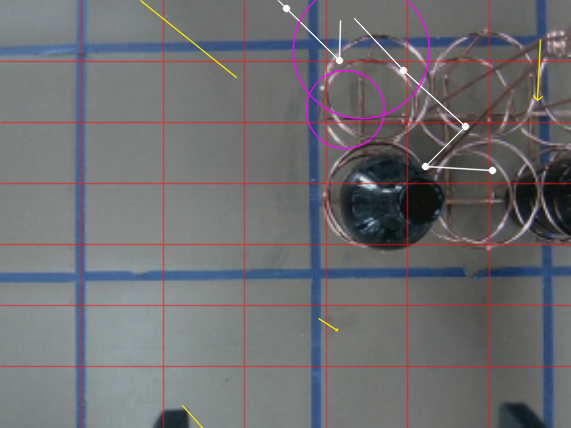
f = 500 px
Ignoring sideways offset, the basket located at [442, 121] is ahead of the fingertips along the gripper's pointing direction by 37.5 centimeters.
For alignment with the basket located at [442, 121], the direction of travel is right.
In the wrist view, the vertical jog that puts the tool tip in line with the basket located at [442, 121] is 13.8 centimeters up.
